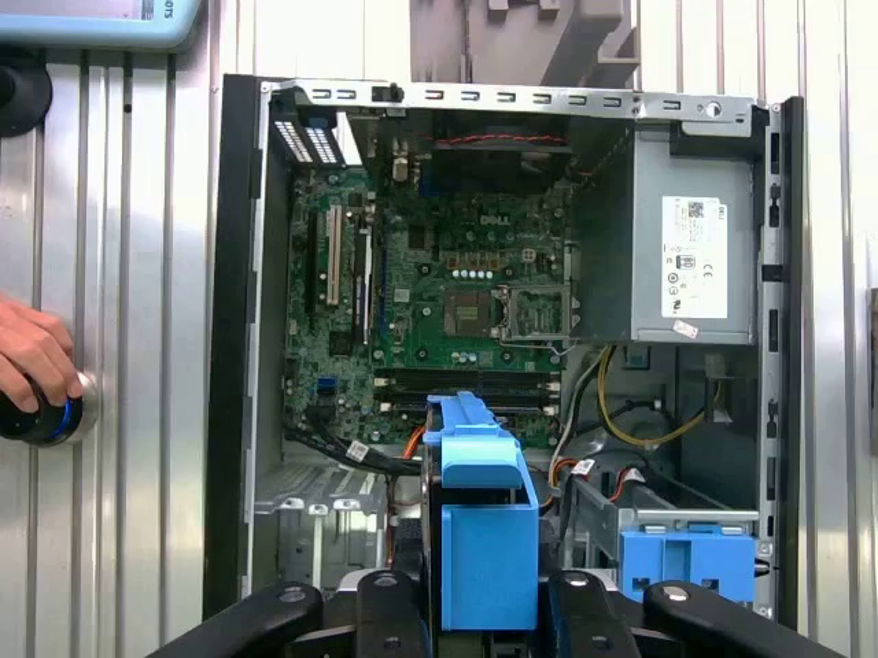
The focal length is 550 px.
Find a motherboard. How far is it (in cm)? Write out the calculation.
Pixel: (421, 294)
Edges: (288, 302), (572, 313)
Size in pixels = √((572 − 288)² + (313 − 302)²) = 284 px
Actual size ≈ 24.6 cm
Depth = focal length × actual size / size in pixels = 550 × 24.6 / 284 = 47.6 cm
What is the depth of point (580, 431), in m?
0.487
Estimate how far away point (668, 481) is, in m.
0.438
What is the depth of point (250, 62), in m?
0.508
